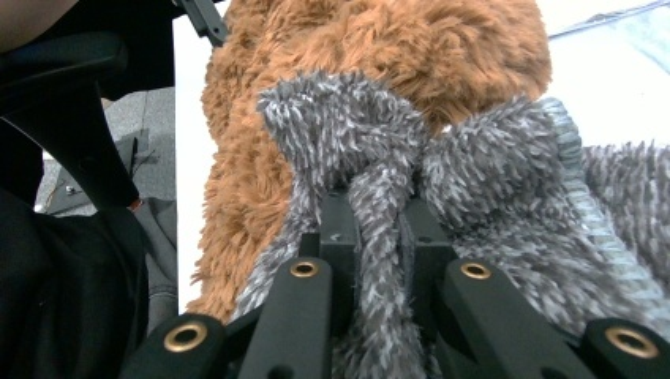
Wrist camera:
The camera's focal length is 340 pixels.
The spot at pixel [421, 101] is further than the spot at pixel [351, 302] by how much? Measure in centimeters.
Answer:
4.8
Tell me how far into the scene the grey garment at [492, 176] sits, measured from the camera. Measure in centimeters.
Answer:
9.2
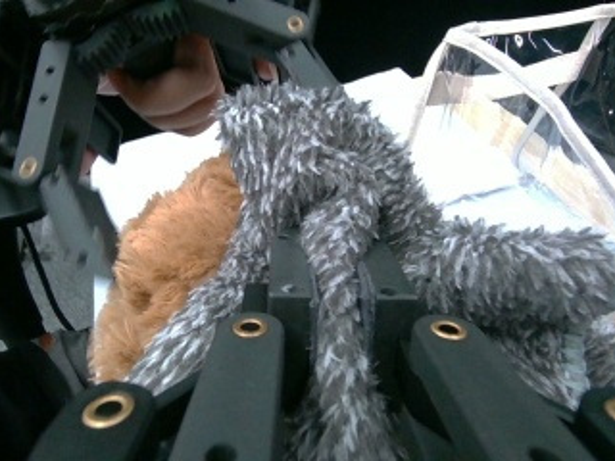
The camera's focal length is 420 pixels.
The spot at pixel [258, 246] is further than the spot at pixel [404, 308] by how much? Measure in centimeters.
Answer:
2.5
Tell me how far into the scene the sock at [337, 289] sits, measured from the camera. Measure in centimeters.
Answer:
8.2
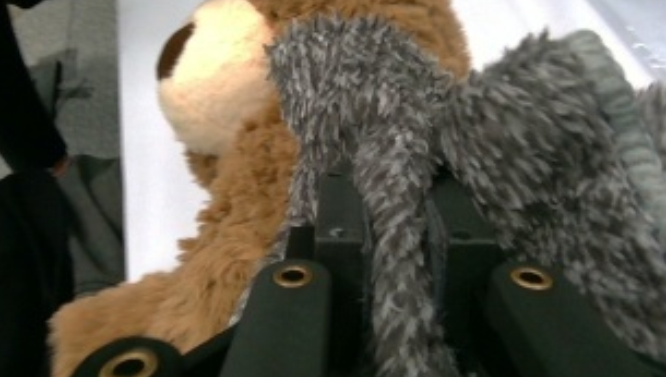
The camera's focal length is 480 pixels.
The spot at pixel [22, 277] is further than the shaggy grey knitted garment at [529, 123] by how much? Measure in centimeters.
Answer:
22.2
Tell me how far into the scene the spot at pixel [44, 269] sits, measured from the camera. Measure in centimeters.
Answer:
33.2
